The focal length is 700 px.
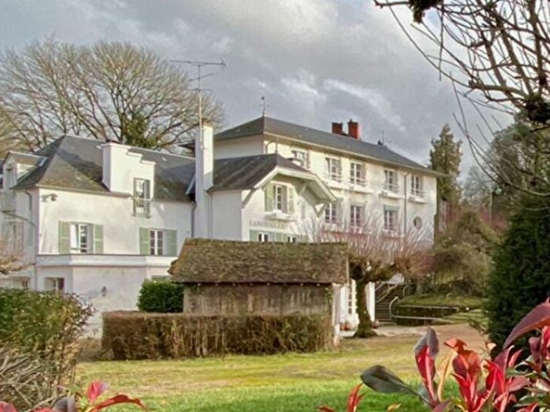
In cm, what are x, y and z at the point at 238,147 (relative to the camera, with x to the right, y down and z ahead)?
(-155, -291, 3492)

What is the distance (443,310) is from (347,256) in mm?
8516

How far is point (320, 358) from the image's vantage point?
16.7m

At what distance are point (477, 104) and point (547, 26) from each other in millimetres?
926

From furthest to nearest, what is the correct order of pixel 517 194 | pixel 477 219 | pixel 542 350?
1. pixel 477 219
2. pixel 517 194
3. pixel 542 350

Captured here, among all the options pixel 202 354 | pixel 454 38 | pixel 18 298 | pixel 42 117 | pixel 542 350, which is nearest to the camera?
pixel 542 350

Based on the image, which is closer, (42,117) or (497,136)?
(497,136)

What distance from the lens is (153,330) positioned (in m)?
17.8

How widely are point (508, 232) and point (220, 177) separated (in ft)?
73.8

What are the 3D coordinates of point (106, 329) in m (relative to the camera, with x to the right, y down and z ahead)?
(-3.73, 2.84, 17.95)

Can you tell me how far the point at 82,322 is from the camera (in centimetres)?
1093

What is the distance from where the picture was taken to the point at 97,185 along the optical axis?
26.9m

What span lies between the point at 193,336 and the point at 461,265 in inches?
571

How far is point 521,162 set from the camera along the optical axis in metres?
6.45

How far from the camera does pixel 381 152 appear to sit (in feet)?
122

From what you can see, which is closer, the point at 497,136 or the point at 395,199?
the point at 497,136

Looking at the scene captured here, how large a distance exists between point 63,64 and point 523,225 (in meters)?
28.1

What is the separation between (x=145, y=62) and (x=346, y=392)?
2506cm

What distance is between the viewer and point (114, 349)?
705 inches

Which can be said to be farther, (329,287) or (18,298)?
(329,287)

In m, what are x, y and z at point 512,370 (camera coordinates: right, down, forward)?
(0.57, 0.40, 1.63)

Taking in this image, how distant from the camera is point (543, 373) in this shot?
1.39 m

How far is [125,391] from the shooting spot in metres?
12.2
